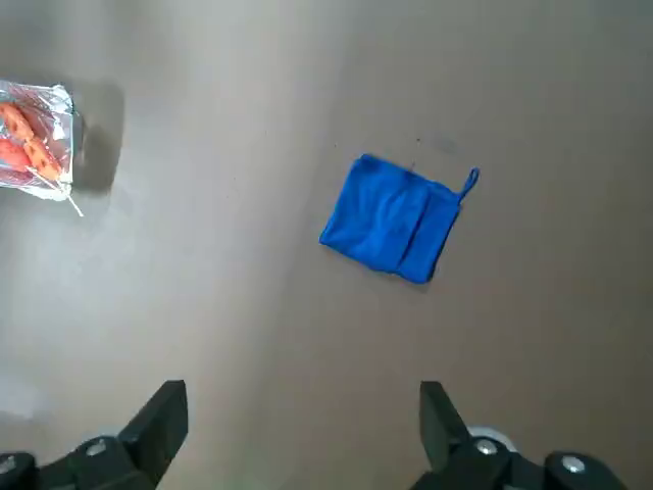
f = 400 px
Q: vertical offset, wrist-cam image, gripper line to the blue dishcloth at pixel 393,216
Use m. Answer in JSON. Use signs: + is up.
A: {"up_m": 0.049}
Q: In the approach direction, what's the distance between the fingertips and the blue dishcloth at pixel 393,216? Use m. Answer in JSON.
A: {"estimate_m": 0.432}
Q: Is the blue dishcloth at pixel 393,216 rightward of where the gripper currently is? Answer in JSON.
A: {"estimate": true}
